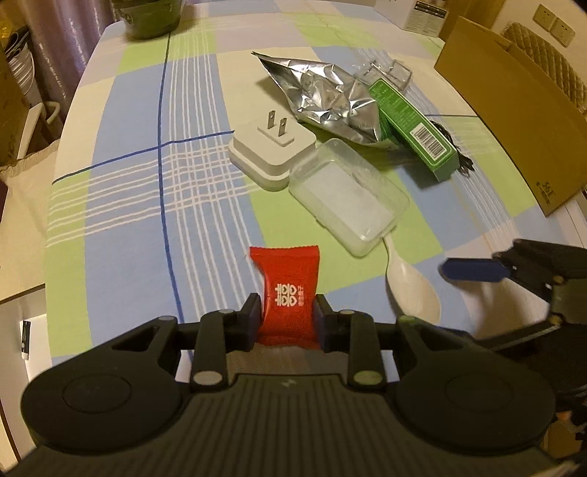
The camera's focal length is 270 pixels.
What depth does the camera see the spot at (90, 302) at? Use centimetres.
In this image, the depth of the spot at (90, 302) is roughly 16.5 cm.

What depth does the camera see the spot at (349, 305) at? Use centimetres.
In this image, the depth of the spot at (349, 305) is roughly 19.1 cm.

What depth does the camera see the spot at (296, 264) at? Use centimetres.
In this image, the depth of the spot at (296, 264) is roughly 17.1 cm.

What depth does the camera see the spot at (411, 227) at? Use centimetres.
In this image, the depth of the spot at (411, 227) is roughly 22.9 cm.

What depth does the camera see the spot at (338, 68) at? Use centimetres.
In this image, the depth of the spot at (338, 68) is roughly 23.9 cm.

